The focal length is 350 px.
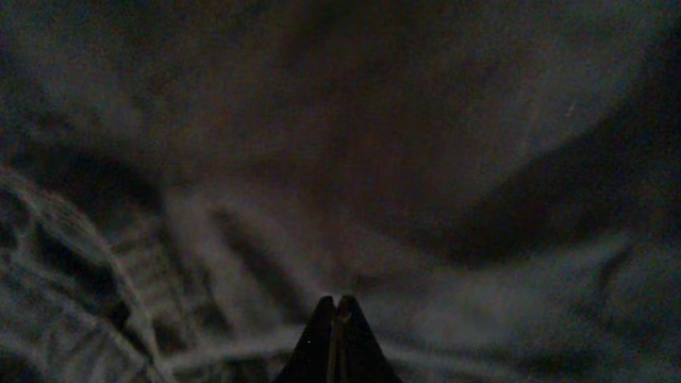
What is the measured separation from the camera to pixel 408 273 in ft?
0.435

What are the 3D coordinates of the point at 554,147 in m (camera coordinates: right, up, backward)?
(0.079, 0.017, -0.127)

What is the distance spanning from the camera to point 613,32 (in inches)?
4.87

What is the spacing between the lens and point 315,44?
0.414 ft

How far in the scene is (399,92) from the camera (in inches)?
5.00

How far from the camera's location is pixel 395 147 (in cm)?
12.9

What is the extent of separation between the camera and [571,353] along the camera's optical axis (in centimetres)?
13.1

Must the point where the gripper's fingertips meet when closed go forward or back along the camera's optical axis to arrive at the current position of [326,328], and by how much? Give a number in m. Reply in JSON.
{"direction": "back", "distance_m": 0.022}

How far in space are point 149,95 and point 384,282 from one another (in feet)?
0.375

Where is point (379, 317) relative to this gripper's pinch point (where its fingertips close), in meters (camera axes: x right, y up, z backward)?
(0.015, -0.015, -0.038)

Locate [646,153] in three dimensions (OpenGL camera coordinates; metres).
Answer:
(0.114, 0.014, -0.128)

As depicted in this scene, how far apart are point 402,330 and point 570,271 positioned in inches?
2.64

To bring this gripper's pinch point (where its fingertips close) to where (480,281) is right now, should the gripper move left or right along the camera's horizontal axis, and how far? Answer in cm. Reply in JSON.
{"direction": "right", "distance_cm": 5.3}

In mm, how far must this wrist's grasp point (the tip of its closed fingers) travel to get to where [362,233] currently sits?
43

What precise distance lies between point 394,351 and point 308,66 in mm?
113

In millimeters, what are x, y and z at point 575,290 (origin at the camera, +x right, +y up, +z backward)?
(88, -37, -129)

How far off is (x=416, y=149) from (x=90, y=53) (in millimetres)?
127

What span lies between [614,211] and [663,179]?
21 mm

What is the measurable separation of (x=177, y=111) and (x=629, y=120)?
0.169 meters

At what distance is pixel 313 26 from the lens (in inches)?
4.95

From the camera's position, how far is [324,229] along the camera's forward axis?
13.4 centimetres

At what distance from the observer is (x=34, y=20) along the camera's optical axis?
12.7 cm
